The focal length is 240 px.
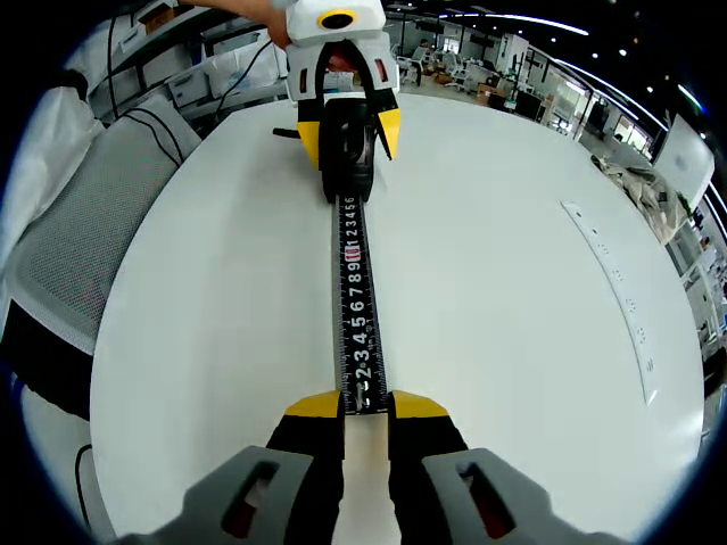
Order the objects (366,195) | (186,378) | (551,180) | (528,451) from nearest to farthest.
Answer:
1. (528,451)
2. (186,378)
3. (366,195)
4. (551,180)

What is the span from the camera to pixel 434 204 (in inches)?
8.49

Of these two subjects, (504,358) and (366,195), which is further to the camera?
(366,195)

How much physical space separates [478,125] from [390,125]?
0.32 m

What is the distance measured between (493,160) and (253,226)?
32.1 cm

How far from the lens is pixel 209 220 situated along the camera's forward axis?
205 mm

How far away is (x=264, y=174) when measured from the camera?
0.25 meters

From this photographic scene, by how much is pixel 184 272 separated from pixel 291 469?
0.19 metres

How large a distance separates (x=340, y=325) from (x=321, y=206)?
12.0 centimetres

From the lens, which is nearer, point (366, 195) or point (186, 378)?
point (186, 378)

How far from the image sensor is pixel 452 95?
3.06 metres

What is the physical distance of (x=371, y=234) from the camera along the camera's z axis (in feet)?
0.63

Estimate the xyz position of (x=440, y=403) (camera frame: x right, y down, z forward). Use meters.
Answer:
(0.045, 0.076, 0.120)

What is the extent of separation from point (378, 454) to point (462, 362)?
2.97 inches

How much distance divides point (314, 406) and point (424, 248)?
0.14 meters

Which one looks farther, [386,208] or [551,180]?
[551,180]

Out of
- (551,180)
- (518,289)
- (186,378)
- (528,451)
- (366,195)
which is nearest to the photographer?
(528,451)

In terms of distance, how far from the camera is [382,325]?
148 mm

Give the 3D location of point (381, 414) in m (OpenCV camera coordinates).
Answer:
(0.010, 0.079, 0.117)

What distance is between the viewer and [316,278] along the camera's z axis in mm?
167

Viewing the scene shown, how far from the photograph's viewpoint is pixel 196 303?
15.3 cm

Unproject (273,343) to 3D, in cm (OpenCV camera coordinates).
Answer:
(-5.7, 4.4, 14.0)

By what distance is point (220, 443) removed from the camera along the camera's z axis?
0.10 m
